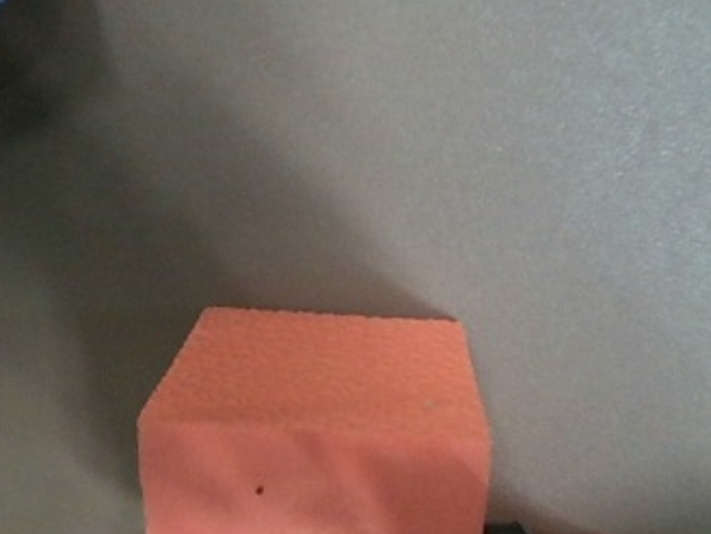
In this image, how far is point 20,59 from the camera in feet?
0.587

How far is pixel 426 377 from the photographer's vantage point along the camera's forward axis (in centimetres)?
16.0

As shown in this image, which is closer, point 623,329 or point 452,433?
point 452,433

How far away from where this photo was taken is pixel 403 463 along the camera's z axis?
13.8cm

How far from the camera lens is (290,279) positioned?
19.1cm

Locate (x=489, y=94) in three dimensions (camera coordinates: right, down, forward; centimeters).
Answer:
(2.8, -3.7, 17.9)

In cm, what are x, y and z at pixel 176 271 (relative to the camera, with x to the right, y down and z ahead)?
(-4.2, 0.1, 19.1)

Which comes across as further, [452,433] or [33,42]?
[33,42]

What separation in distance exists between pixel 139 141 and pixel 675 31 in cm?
11.6

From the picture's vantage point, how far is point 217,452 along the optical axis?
13.8 cm

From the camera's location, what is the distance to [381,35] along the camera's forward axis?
6.92 inches

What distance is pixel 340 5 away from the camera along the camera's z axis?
17.4 centimetres

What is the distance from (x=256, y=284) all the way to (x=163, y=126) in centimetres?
4.1

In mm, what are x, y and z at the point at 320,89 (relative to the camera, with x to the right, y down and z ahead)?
(-8, -38, 179)

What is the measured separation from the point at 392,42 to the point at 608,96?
0.047 metres

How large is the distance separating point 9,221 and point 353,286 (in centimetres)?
8.1

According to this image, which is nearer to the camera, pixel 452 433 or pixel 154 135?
pixel 452 433

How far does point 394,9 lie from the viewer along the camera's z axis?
17.4cm

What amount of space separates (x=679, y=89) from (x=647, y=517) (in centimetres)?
9.9

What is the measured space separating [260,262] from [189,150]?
0.030 meters

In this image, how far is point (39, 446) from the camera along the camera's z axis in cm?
20.4
